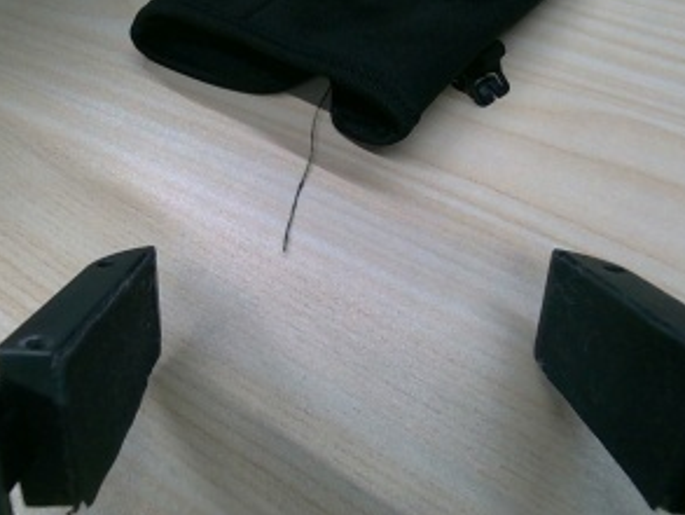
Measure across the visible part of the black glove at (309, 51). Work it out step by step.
True span ≈ 10.2 cm
Opposite edges: (143, 51), (501, 51)
Apparent span = 501 − 143 = 358 px
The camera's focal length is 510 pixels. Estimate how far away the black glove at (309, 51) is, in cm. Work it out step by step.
Distance from the camera = focal length × true span ÷ apparent span = 510 × 10.2 ÷ 358 = 14.5 cm
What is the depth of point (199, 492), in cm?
9.5
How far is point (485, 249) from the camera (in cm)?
11.8
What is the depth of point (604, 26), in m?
0.153
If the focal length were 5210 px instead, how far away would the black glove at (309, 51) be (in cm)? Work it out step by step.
Distance from the camera = focal length × true span ÷ apparent span = 5210 × 10.2 ÷ 358 = 148.4 cm
